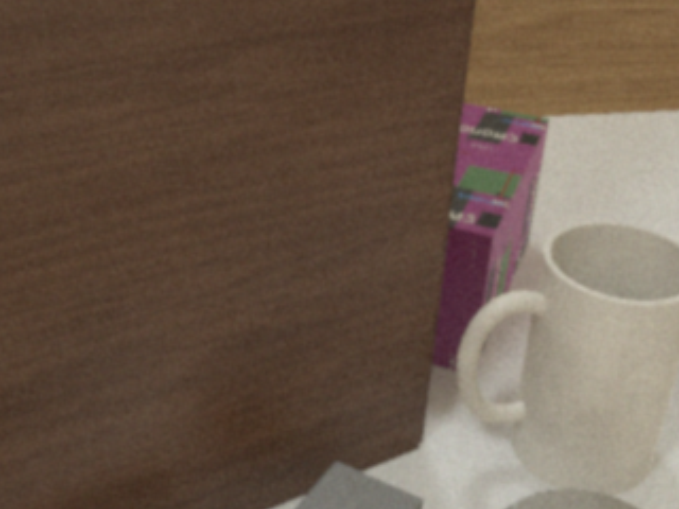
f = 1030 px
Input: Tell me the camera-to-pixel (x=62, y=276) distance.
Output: 362 millimetres
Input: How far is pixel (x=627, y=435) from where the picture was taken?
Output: 482 millimetres
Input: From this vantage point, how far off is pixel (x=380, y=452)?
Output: 509 millimetres
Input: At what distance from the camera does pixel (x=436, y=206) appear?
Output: 446 millimetres
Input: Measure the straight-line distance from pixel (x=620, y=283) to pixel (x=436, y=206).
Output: 126 millimetres
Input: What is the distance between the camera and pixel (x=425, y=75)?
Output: 408 millimetres
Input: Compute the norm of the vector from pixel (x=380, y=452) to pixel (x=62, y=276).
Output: 209 millimetres
